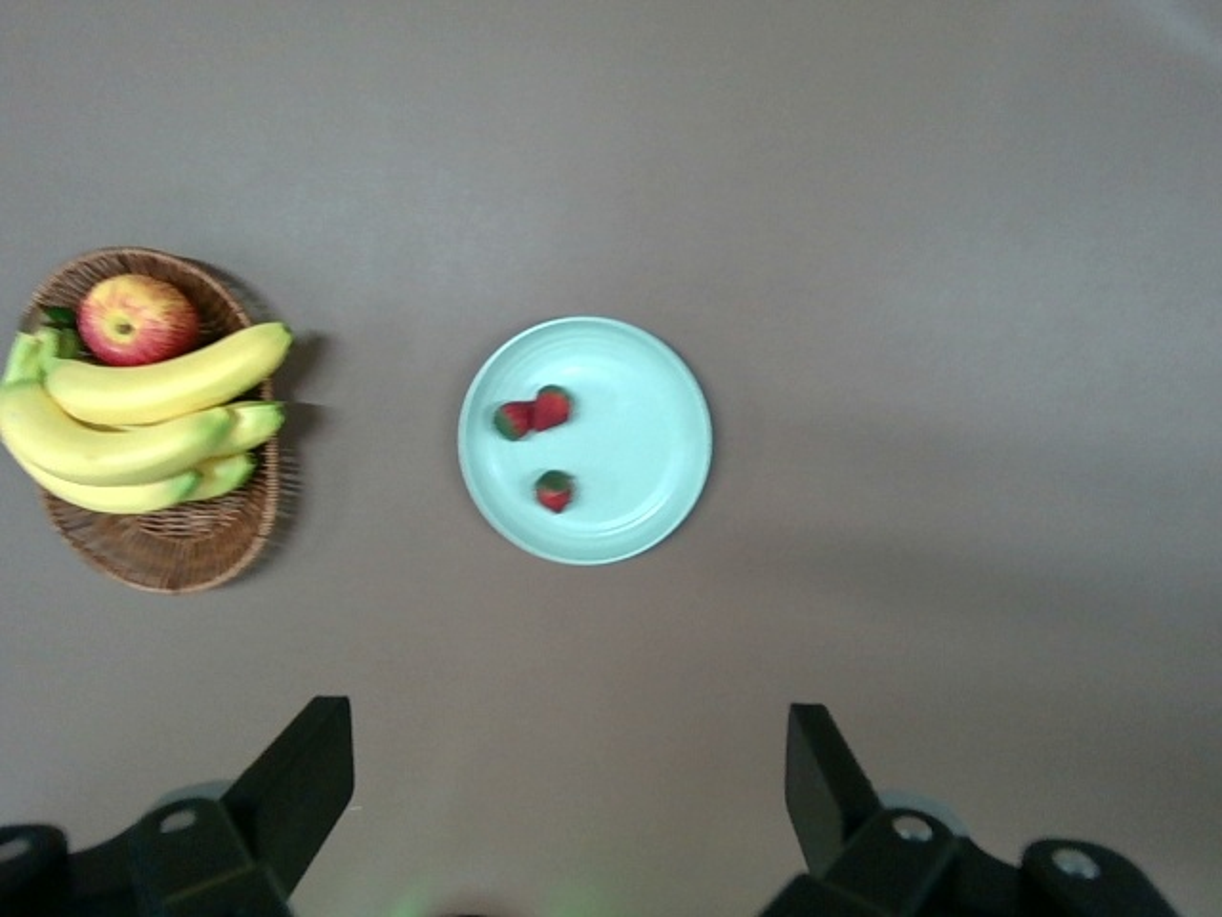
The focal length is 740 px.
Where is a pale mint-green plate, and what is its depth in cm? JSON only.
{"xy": [634, 444], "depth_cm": 60.2}
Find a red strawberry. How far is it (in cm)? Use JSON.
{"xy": [554, 488], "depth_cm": 59.3}
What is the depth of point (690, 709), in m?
0.652
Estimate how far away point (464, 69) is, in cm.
55.9
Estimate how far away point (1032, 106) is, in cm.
55.0
